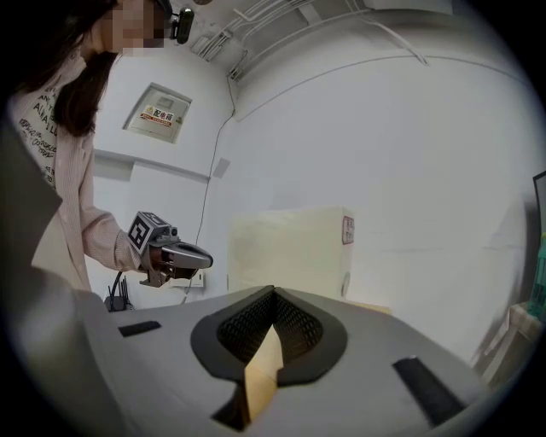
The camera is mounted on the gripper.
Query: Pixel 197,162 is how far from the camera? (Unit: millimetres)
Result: About 922 mm.
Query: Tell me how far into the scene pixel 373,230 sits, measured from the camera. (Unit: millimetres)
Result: About 434 mm.
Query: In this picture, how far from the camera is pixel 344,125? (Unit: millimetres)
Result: About 505 mm.
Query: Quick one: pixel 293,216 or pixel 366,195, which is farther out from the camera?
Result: Pixel 366,195.
